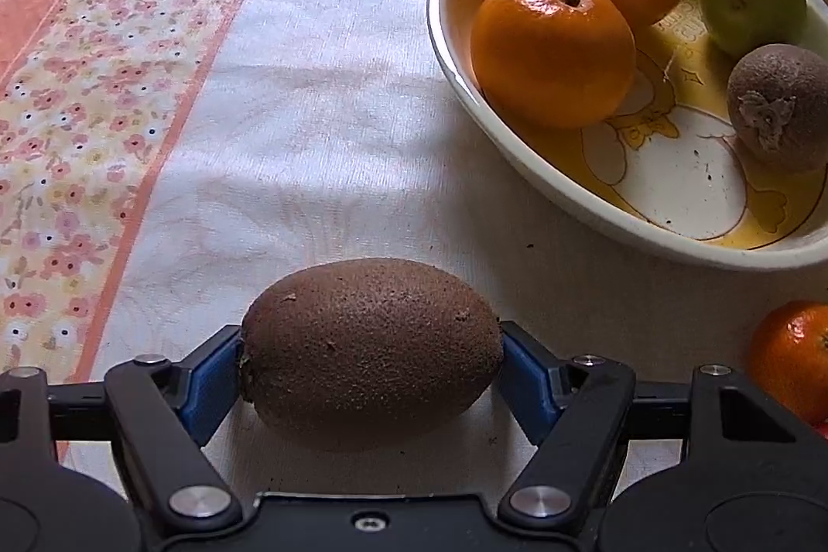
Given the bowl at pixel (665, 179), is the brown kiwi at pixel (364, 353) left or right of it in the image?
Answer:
left
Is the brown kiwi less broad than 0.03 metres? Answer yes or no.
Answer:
no
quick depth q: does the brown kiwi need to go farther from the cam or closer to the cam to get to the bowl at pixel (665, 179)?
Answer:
farther
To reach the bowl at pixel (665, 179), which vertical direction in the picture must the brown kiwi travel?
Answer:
up
